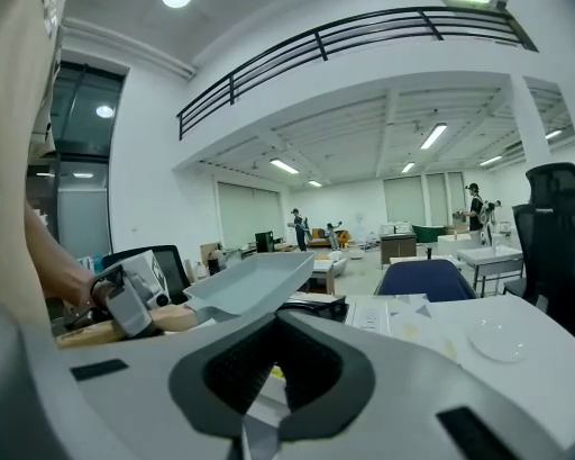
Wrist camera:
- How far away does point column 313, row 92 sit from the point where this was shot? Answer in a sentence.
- That's 5.3 feet.
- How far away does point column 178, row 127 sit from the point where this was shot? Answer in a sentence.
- That's 9.8 feet.
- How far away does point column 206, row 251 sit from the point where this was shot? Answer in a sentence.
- That's 12.2 feet.
